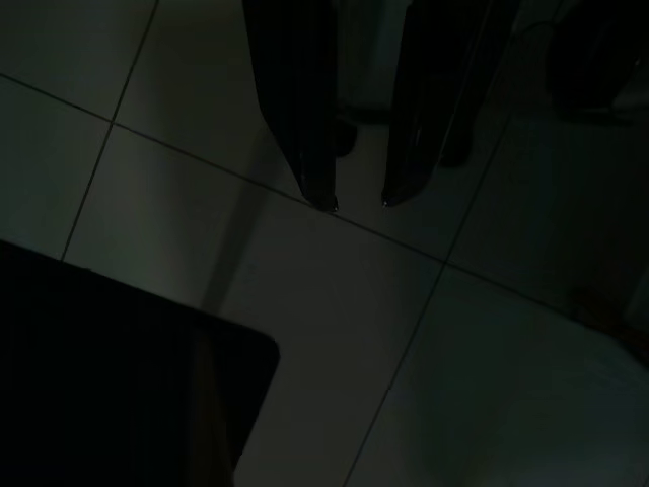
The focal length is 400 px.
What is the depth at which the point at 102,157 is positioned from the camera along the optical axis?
0.631m

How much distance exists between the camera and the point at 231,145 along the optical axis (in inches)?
25.39

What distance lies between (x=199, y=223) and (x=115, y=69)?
26.6 centimetres

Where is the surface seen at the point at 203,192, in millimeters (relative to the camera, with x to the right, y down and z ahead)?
(-197, -94, 651)

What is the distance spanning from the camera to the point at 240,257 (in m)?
0.671

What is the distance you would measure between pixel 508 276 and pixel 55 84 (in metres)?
0.809

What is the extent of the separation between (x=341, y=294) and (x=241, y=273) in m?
0.173

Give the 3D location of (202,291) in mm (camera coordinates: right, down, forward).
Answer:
(-205, 68, 673)

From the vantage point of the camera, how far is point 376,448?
0.767 m

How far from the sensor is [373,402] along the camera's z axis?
74.6 cm

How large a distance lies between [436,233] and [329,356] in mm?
286

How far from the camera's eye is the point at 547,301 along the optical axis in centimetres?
74.5

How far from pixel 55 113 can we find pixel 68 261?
230 millimetres

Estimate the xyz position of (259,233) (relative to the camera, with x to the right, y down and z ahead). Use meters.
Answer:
(-0.109, -0.028, 0.668)

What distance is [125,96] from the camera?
2.040 ft

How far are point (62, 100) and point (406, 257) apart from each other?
1.969ft

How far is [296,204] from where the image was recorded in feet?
2.184

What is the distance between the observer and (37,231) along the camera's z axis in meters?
0.636
